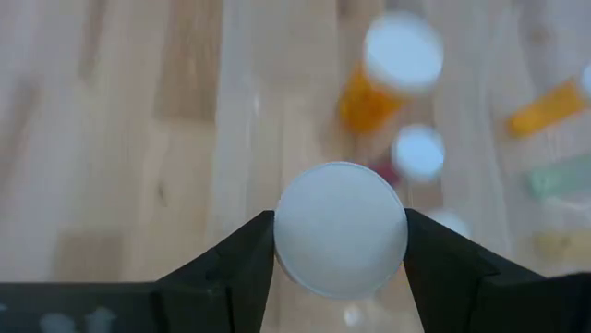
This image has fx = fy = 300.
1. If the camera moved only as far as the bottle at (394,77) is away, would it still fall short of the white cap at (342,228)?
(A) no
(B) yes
(A)
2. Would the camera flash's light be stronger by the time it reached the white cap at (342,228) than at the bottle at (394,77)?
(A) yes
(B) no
(A)
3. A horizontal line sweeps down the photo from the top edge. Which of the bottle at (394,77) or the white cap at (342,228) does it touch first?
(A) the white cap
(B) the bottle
(B)
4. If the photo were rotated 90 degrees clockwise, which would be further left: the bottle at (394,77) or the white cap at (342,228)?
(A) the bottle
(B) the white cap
(B)
